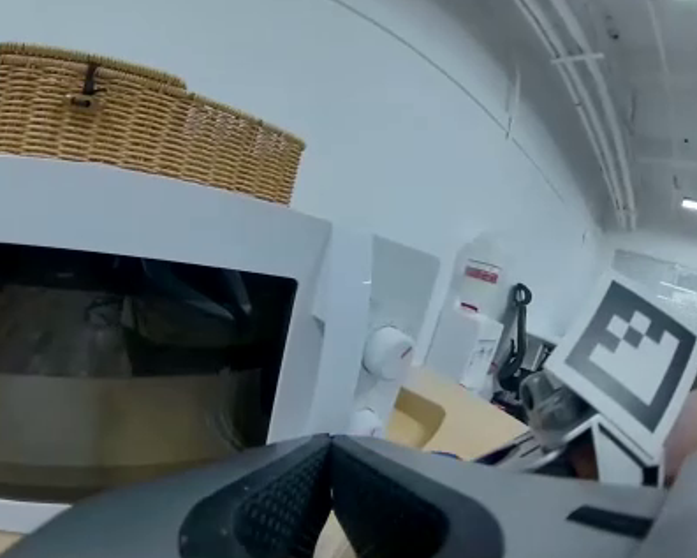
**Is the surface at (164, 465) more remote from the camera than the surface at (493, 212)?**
No

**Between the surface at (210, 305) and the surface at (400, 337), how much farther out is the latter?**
6.6 centimeters

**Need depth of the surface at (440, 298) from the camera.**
164.9 centimeters

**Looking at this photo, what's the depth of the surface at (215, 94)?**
81.1 centimeters

